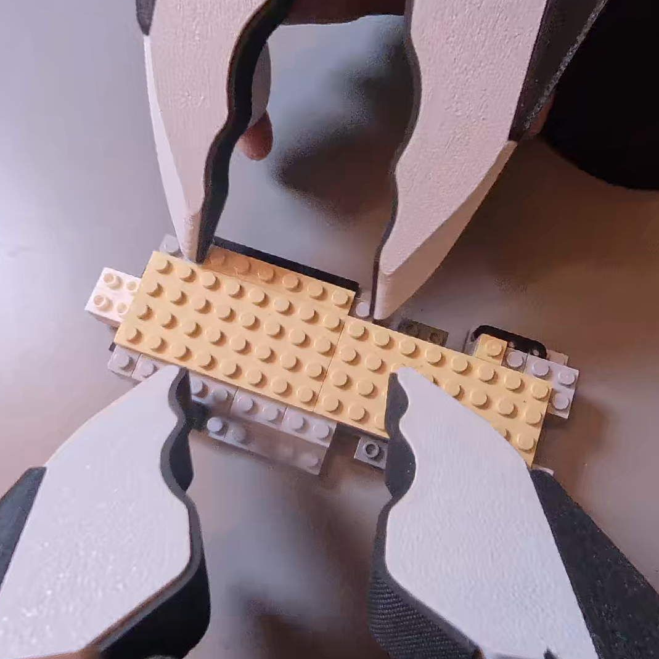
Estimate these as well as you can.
<question>At what distance from the camera does the surface at (150, 539) appear?</question>
<answer>Approx. 0.071 meters</answer>
<question>What distance separates the surface at (150, 539) from the flat brick assembly at (314, 347)?</question>
<answer>Approx. 0.086 meters</answer>
<question>Please report the distance between the lens and the light grey bricks at (262, 410).</question>
<answer>Approx. 0.150 meters</answer>
<question>For this image, determine the depth of the surface at (248, 262).</question>
<answer>Approx. 0.160 meters</answer>
<question>What depth does the camera see the flat brick assembly at (314, 347) at?</question>
<answer>Approx. 0.150 meters</answer>
<question>How far is the light grey bricks at (262, 410) from the surface at (226, 429)?</question>
<answer>Approx. 0.014 meters</answer>
<question>Of the surface at (622, 70) and the surface at (372, 528), which sits deeper in the scene?</question>
<answer>The surface at (622, 70)</answer>
<question>how far away is the surface at (226, 429) from the camera in this shot</question>
<answer>Approx. 0.152 meters</answer>
